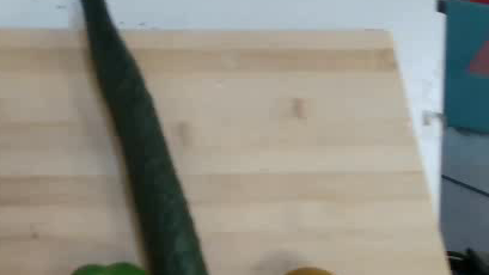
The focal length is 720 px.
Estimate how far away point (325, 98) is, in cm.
59.9
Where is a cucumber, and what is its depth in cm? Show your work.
Pixel: (171, 243)
Edge pixels: (129, 180), (174, 167)
Size in pixels = √((174 - 129)² + (180 - 167)²) = 47 px
True size ≈ 3.4 cm
Distance from the camera = focal length · true size / size in pixels = 720 · 3.4 / 47 = 52.1 cm
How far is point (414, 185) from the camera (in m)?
0.566
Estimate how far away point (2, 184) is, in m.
0.538
